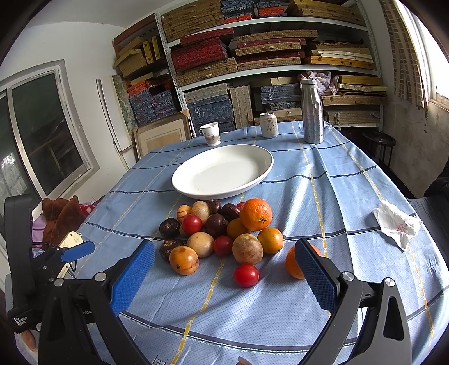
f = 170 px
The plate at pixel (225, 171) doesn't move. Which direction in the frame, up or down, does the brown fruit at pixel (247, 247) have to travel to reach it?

up

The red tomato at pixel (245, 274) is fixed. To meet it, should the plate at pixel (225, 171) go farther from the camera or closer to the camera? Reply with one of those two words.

closer

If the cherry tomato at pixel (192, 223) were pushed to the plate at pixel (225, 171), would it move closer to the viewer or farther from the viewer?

farther

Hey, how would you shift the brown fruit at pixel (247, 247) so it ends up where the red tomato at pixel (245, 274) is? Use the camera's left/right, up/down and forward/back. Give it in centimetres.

0.3 cm left, 2.8 cm down, 1.9 cm back

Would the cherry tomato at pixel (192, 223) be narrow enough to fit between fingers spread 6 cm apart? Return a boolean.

true

